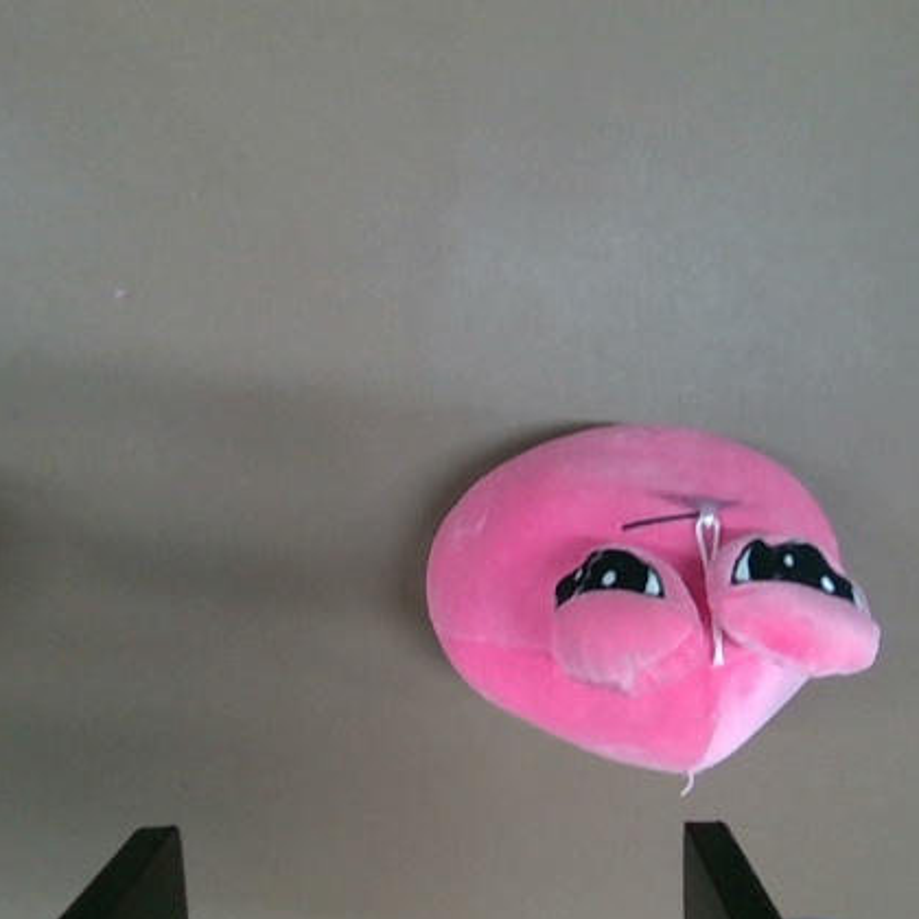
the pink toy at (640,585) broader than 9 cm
yes
